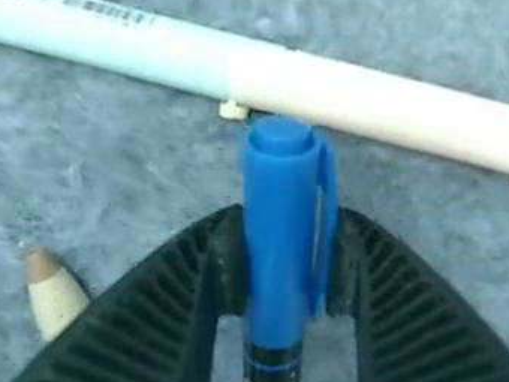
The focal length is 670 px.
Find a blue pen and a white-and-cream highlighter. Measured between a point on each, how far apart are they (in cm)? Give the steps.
Blue pen: at (282, 179), depth ≈ 10.8 cm
White-and-cream highlighter: at (271, 80), depth ≈ 11.7 cm
Gap in the image plane ≈ 1.6 cm
Depth gap = 11.7 - 10.8 = 0.9 cm
Straight-line distance = sqrt(gap in the image plane^2 + depth gap^2) = sqrt(1.6^2 + 0.9^2) = 1.8 cm
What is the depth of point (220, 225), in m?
0.119
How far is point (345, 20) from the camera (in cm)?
12.3
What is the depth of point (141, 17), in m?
0.120
